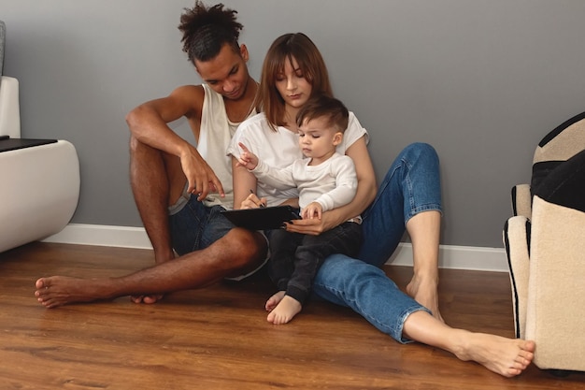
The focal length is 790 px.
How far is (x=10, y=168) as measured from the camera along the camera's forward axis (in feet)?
9.16

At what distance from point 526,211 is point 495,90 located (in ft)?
2.00

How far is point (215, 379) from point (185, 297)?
71cm

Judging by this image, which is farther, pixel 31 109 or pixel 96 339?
pixel 31 109

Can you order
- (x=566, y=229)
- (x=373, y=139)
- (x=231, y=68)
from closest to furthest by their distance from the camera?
(x=566, y=229)
(x=231, y=68)
(x=373, y=139)

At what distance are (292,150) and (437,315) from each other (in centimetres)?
68

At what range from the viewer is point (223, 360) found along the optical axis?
1941 millimetres

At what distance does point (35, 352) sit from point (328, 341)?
2.47 feet

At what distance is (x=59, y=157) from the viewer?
3.04m

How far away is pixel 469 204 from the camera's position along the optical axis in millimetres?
2883

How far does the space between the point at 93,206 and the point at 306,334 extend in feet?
4.88

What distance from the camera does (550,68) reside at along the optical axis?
2727mm

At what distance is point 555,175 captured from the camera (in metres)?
1.76

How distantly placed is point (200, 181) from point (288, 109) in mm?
401

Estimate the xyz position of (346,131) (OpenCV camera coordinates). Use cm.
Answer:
(17, -20, 245)

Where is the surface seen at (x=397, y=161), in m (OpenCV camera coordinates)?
(0.32, -0.10, 2.38)

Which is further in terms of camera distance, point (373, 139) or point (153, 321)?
point (373, 139)

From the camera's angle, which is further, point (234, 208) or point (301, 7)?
point (301, 7)

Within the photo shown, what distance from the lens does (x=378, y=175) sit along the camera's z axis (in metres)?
2.96

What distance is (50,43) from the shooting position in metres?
3.22

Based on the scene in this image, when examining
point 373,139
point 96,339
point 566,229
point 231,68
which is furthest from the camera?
point 373,139

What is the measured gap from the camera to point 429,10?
9.16 feet

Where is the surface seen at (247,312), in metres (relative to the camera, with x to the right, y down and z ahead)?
(-0.13, 0.35, 2.35)
